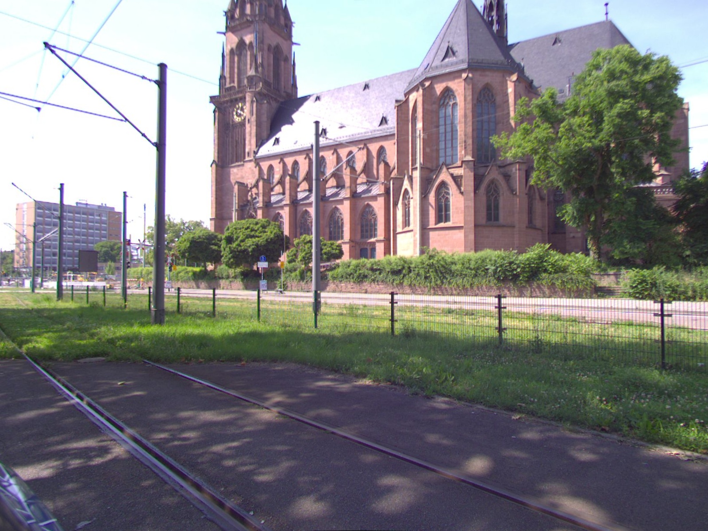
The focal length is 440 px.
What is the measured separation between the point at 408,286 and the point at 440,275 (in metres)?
3.02

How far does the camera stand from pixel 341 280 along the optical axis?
41041 millimetres

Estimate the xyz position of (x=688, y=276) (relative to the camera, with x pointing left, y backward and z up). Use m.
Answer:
(-20.81, -27.10, -0.67)

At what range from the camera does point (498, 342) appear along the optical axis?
9351mm

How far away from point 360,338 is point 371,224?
47.5m

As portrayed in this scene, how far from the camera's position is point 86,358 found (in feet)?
27.3

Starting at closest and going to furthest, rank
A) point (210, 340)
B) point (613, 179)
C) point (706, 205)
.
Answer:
point (210, 340) → point (613, 179) → point (706, 205)

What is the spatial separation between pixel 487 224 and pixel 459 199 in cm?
339

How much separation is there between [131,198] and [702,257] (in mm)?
38937

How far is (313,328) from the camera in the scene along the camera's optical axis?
11.9 metres

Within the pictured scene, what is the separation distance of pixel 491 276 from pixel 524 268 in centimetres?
245

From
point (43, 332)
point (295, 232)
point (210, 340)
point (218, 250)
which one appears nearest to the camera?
point (210, 340)

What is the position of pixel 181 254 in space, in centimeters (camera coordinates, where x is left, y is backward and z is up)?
(2175, -5628, 141)

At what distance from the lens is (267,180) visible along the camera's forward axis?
71803mm

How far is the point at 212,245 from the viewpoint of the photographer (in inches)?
2274

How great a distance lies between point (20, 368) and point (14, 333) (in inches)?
212

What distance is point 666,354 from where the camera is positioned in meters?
7.49

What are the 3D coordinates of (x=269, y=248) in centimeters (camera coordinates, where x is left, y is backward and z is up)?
(915, -4786, 181)

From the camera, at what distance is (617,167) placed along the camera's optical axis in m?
28.4

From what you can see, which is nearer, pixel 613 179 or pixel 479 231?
pixel 613 179

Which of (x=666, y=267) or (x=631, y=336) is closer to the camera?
(x=631, y=336)

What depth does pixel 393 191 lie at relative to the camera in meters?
46.2

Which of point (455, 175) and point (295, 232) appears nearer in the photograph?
point (455, 175)
